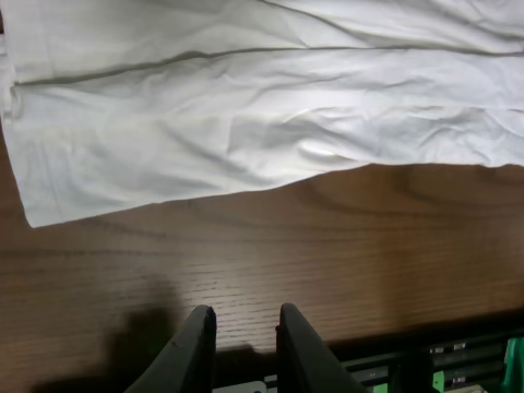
Input: Tell me whether the jaws would still fall short of the white cloth at (247, 120) once pushed 370 millimetres along their axis. Write 1 for yes and 0 for no.
Output: 0
Input: How far left or right of the fingertips is the white cloth at (247, 120) (mm)? Roughly is fine. Write numbers in words.
Output: Right by seven millimetres
